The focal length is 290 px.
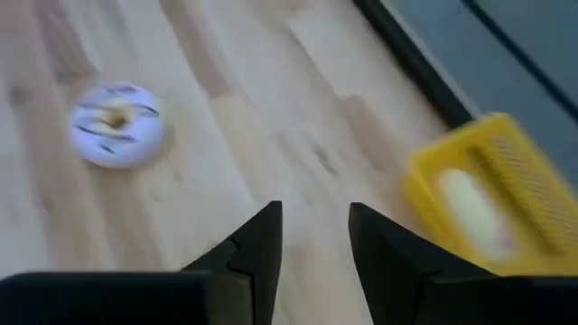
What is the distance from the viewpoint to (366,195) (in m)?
0.290

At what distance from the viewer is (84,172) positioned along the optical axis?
0.274 m

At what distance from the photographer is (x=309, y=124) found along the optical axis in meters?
0.313

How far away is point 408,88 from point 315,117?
12.0 cm

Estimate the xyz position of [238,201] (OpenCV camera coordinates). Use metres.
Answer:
(-0.048, 0.035, 0.276)

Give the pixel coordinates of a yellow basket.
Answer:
(492, 203)

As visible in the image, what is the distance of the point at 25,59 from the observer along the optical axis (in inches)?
12.29

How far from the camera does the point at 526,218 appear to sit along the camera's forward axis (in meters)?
0.282

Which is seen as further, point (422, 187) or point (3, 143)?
point (3, 143)

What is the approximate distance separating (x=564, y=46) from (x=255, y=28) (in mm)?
1895

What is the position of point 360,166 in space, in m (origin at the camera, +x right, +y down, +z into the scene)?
(0.073, 0.002, 0.300)

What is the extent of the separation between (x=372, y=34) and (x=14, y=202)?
41.6 cm

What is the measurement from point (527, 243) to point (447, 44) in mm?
1448

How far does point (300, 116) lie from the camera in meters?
0.315

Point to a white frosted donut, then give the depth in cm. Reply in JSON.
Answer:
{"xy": [118, 135], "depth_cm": 25.8}

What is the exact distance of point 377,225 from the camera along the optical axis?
8.4 cm

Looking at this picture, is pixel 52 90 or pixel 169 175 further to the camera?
pixel 52 90

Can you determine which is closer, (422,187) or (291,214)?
(422,187)

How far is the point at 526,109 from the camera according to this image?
4.387ft
